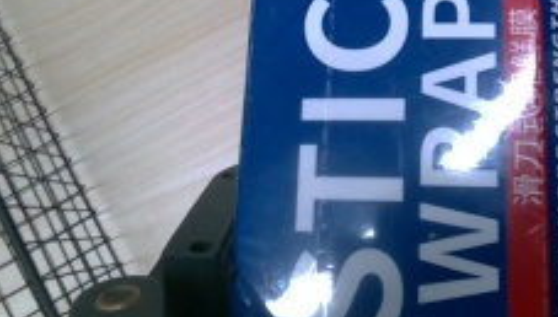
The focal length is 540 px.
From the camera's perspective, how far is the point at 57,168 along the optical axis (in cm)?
25.7

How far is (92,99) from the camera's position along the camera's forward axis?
259 millimetres

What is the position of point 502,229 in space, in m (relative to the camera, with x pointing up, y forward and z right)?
(-0.009, 0.063, 0.028)

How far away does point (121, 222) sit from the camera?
25.2cm

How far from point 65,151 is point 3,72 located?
47 millimetres

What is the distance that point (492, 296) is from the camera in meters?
0.06

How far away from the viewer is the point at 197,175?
25.1cm

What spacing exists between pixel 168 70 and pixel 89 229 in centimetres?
8.1

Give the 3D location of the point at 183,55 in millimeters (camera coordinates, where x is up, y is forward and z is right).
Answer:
(48, 258, -44)

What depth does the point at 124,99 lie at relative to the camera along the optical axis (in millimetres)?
258

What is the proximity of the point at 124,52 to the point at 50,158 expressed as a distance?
0.06 meters

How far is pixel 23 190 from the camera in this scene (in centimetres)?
25.7

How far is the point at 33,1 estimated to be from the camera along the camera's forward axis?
267mm

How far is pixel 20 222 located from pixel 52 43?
3.30 inches

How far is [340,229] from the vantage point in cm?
6.6

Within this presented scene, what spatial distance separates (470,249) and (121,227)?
21.2cm

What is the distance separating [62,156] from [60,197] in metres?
0.02

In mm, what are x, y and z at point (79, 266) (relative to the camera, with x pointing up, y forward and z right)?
(-49, 251, -88)
